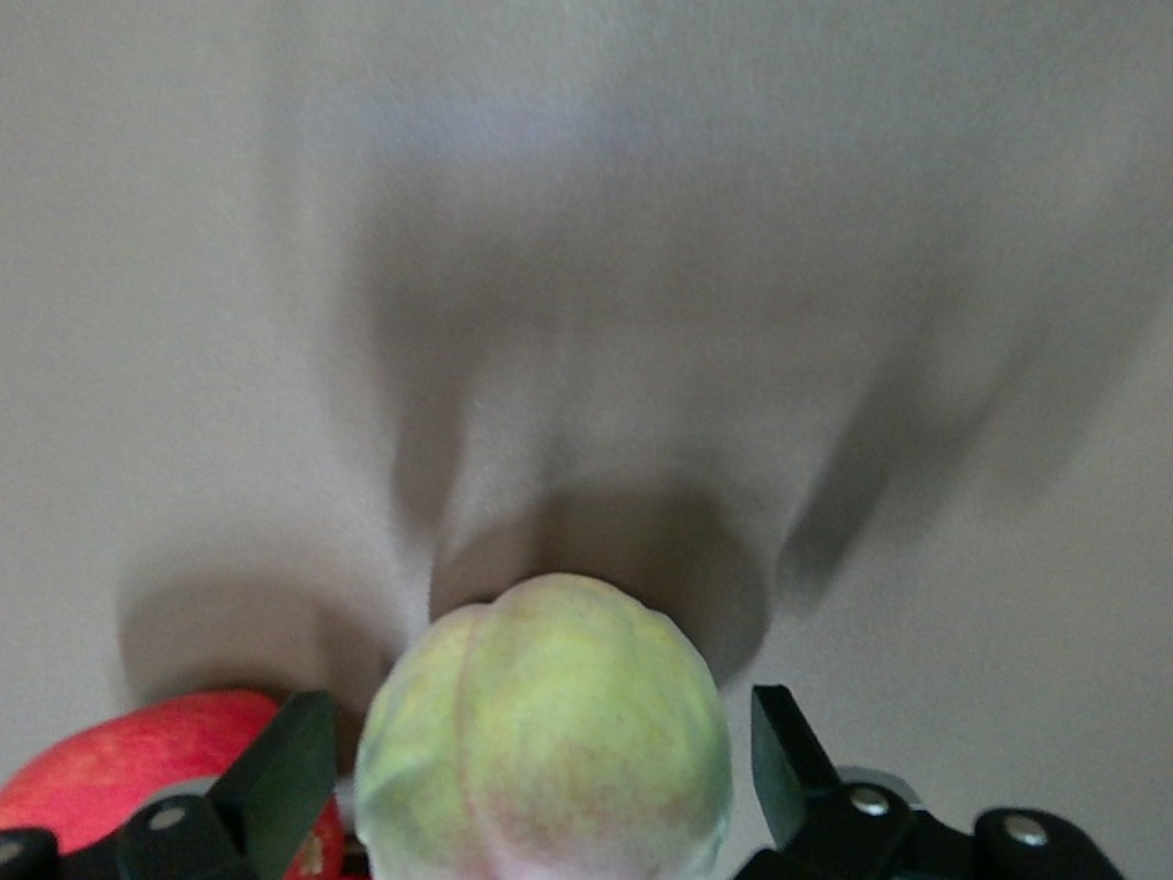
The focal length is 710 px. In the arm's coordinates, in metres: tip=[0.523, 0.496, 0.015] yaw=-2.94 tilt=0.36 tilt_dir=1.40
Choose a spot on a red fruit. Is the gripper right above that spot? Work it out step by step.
Red fruit: pixel (129, 780)
Where the gripper would land: (554, 657)
Gap right in the image ≈ -0.084 m
Gap up in the image ≈ -0.003 m
Image right, in the arm's axes = (cos(yaw), sin(yaw)) = (cos(-2.94), sin(-2.94)) = (-0.980, -0.200)
Image up, in the arm's axes = (-sin(yaw), cos(yaw)) = (0.200, -0.980)
Move = gap right × image right + gap up × image up = -0.084 × (-0.980, -0.200) + (-0.003) × (0.200, -0.980) = (0.082, 0.020) m
Target = tip + move = (0.523, 0.496) + (0.082, 0.020) = (0.605, 0.516) m
Length of the move = √(0.082² + 0.020²) = 0.084 m
Lined up (within 0.02 m)? 0.084 ≥ 0.02, so no
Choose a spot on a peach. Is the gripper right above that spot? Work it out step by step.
Peach: pixel (541, 736)
Where the gripper would land: (554, 657)
Gap right in the image ≈ 0.006 m
Gap up in the image ≈ 0.022 m (measured in the arm's xy plane; from this camera angle, the point appears below the landing spot)
Image right, in the arm's axes = (cos(yaw), sin(yaw)) = (cos(-2.94), sin(-2.94)) = (-0.980, -0.200)
Image up, in the arm's axes = (-sin(yaw), cos(yaw)) = (0.200, -0.980)
Move = gap right × image right + gap up × image up = 0.006 × (-0.980, -0.200) + 0.022 × (0.200, -0.980) = (-0.001, -0.023) m
Target = tip + move = (0.523, 0.496) + (-0.001, -0.023) = (0.522, 0.473) m
Length of the move = √((-0.001)² + (-0.023)²) = 0.023 m
Lined up (within 0.02 m)? 0.023 ≥ 0.02, so no
